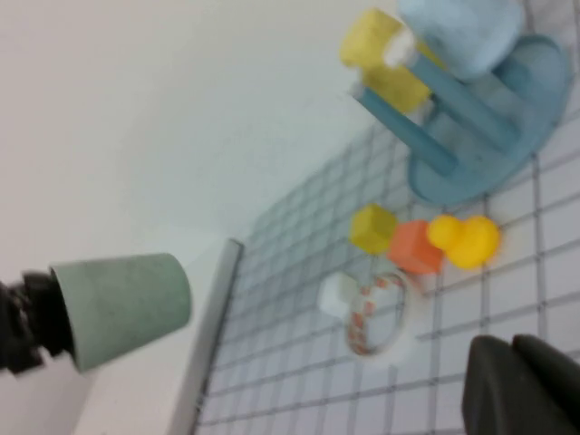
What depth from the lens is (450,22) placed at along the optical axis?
411 mm

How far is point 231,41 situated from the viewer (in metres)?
0.625

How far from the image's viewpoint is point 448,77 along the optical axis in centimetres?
41.2

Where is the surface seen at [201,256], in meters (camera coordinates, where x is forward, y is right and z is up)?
(0.956, -0.142, -0.056)

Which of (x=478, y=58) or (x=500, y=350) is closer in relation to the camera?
(x=500, y=350)

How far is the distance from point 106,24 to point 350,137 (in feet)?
1.051

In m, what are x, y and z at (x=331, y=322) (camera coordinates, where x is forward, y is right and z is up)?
(0.556, 0.049, -0.100)

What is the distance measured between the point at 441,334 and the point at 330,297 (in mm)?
130

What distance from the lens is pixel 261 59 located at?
2.090 feet

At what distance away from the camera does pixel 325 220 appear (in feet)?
2.190

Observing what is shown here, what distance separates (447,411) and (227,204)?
545 mm

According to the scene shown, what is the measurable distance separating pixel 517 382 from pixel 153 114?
0.697 metres

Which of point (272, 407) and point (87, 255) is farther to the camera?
point (87, 255)

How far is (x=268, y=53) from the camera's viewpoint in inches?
24.80

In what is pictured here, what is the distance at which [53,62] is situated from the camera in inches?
27.37

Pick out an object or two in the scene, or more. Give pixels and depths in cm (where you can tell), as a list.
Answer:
- stand [508, 136]: 43.6 cm
- cup [122, 308]

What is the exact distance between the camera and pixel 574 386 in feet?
0.296

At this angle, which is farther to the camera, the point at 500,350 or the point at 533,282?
the point at 533,282
